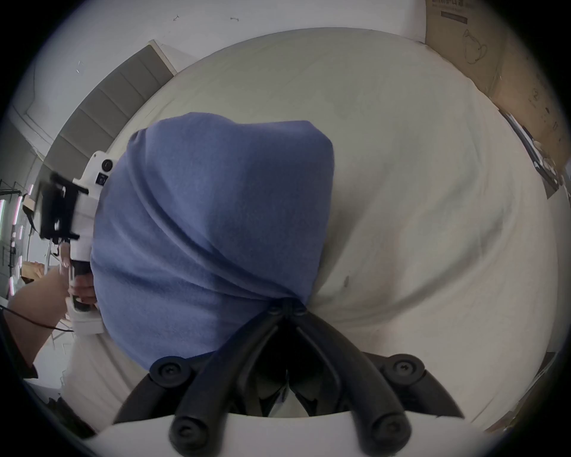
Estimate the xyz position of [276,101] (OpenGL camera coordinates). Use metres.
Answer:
(-0.010, 0.140, -0.152)

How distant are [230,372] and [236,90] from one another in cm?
28.5

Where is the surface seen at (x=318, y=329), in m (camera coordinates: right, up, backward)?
(0.015, -0.048, -0.070)

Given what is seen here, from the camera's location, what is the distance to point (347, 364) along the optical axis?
4.6 centimetres

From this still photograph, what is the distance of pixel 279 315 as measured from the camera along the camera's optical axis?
0.08 m

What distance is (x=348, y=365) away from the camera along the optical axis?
4.6 centimetres

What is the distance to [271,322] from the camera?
0.08 meters

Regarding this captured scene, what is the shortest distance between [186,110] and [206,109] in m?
0.07

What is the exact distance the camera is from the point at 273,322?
78 millimetres

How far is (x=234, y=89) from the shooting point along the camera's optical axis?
0.609 ft

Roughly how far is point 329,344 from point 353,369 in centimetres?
1.6

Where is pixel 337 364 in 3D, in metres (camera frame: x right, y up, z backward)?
(0.019, -0.050, -0.048)

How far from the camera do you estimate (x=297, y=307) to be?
90 mm

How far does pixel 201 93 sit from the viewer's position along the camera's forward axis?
8.65 inches

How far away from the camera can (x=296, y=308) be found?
0.291 ft

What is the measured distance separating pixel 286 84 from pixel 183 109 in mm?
192

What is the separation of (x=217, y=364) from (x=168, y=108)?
45.2 cm
